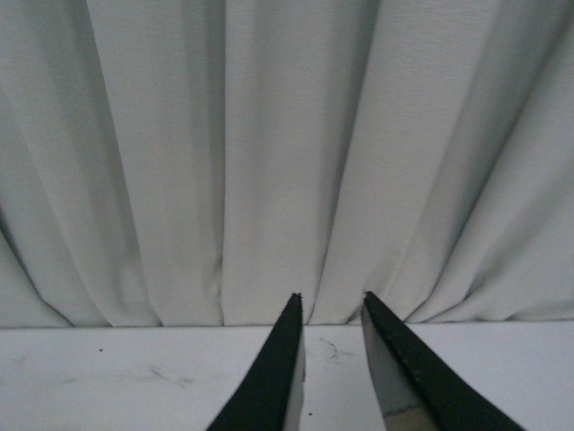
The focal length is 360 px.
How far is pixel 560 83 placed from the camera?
25.6 cm

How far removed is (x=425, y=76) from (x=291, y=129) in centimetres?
9.4

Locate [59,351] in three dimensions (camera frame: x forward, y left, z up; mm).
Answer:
(397, 256, -148)

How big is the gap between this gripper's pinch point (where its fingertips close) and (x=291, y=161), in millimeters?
184

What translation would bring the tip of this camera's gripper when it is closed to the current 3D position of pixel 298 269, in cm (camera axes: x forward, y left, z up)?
(25.1, -0.3, -2.7)

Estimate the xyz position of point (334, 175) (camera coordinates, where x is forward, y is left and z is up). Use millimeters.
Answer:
(286, -38, 35)

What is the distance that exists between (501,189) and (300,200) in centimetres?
17.6

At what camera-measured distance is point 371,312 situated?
0.088 metres

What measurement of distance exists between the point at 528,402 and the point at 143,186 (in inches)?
17.13

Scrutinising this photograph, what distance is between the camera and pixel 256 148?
0.263m

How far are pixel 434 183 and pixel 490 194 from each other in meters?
0.058

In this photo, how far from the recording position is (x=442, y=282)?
0.373 metres

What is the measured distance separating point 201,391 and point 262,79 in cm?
30.8

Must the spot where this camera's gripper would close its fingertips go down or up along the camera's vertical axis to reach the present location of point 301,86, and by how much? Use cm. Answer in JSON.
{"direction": "up", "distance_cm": 11.1}

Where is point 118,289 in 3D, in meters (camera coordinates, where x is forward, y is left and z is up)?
(0.368, 0.175, -0.073)

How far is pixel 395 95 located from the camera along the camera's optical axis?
240 mm

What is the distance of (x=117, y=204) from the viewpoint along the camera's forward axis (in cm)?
29.6

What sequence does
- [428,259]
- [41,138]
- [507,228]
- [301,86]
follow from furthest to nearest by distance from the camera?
[428,259]
[507,228]
[41,138]
[301,86]

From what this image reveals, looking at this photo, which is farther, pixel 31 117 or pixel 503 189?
pixel 503 189

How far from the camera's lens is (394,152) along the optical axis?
26.2 centimetres

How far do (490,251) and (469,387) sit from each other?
1.021 ft

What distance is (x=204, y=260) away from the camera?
1.105 feet

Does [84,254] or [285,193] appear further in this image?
[84,254]

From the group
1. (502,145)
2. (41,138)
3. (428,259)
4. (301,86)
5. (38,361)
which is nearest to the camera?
(301,86)

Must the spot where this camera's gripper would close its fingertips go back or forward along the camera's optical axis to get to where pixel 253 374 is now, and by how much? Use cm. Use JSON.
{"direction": "back", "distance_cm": 3.2}

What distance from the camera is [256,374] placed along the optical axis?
0.069 meters
